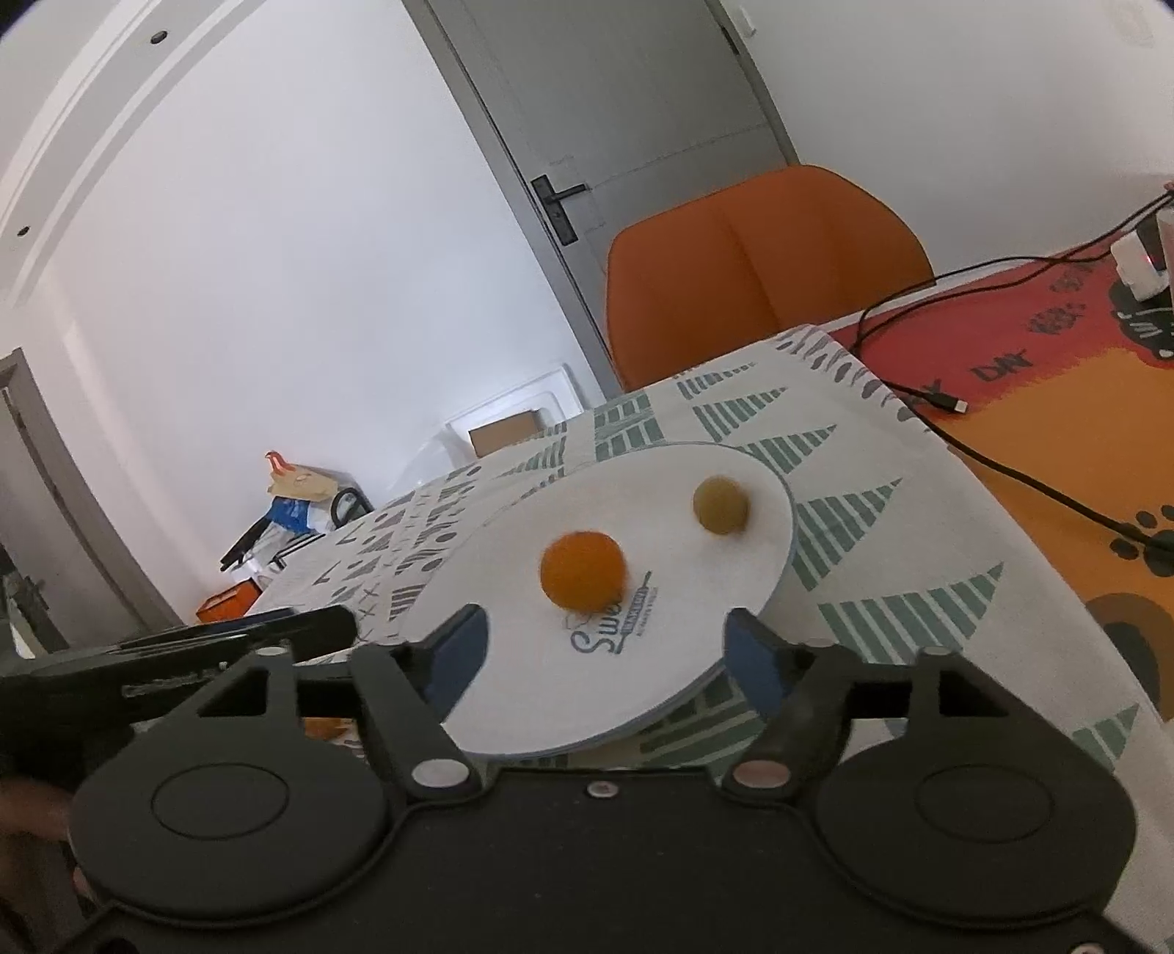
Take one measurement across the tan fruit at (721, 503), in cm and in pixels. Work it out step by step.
Real size ≈ 2.8 cm
Opposite edges: (721, 475), (721, 536)
Size in pixels = 536 − 475 = 61 px
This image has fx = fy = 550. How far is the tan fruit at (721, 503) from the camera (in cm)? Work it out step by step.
Distance = focal length × real size / size in pixels = 550 × 2.8 / 61 = 25.2 cm
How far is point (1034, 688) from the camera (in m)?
0.13
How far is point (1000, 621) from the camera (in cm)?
15.6
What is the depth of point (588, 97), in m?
1.36
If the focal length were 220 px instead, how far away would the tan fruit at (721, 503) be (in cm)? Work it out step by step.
Distance = focal length × real size / size in pixels = 220 × 2.8 / 61 = 10.1 cm
